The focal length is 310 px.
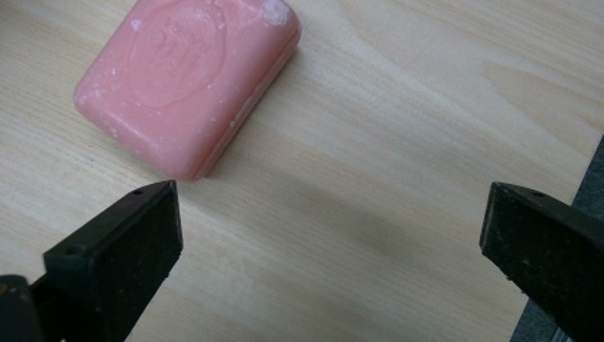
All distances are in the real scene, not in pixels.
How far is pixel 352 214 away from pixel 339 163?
0.023 m

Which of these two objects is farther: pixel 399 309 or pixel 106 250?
pixel 399 309

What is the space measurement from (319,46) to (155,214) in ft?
0.321

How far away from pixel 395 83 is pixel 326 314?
0.338ft

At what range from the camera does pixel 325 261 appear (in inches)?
5.17

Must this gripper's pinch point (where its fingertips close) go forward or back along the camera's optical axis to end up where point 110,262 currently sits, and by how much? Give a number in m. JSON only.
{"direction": "back", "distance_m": 0.052}

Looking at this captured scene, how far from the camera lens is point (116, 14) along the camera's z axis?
0.451 feet

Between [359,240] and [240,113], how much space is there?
7.1 centimetres

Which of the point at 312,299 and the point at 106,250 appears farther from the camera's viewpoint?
the point at 312,299

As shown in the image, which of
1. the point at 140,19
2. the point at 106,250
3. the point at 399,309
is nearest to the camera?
the point at 106,250

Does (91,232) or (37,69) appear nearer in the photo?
(91,232)

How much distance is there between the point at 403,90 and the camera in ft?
0.438

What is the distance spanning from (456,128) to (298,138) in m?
0.068

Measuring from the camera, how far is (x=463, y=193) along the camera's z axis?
0.131 meters

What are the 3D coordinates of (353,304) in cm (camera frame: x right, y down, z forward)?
(2.2, 5.6, 13.0)

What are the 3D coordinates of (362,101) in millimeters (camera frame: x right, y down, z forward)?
(26, -30, 134)

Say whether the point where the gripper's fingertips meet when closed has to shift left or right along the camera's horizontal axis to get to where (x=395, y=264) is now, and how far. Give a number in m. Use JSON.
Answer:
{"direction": "right", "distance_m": 0.031}

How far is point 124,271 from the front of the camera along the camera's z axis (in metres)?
0.065

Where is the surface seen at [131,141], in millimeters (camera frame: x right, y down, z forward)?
(-60, -10, 108)

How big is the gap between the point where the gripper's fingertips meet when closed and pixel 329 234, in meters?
0.028

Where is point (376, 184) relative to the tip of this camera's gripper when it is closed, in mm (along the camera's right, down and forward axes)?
(23, -1, 20)

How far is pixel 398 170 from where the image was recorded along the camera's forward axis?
0.132m

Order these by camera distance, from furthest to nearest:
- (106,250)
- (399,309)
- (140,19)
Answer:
(399,309), (140,19), (106,250)

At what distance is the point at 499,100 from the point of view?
132 mm

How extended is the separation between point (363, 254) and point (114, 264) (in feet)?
0.315

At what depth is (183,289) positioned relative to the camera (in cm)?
13.2

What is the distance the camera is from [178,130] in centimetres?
10.7
